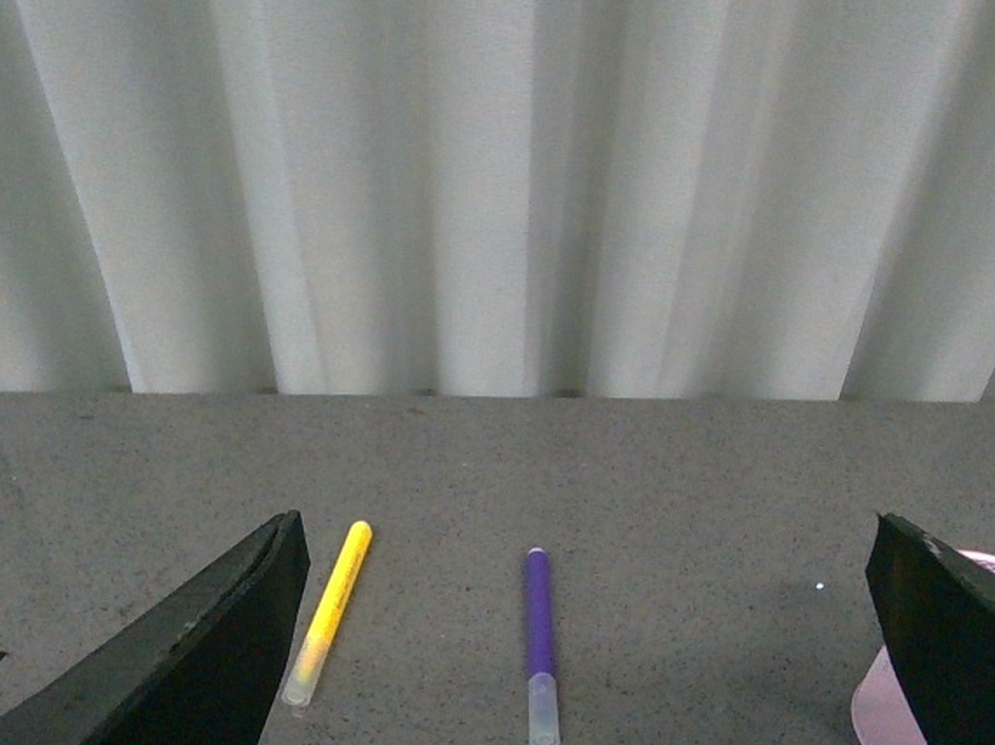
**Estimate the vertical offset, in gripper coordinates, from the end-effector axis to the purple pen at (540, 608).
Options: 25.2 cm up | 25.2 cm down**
25.2 cm down

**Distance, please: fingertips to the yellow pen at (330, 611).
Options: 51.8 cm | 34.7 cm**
34.7 cm

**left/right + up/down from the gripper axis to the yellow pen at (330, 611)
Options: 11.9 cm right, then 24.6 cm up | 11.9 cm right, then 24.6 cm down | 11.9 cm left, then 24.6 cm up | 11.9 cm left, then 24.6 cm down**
11.9 cm left, then 24.6 cm down

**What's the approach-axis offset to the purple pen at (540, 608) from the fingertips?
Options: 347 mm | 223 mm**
223 mm

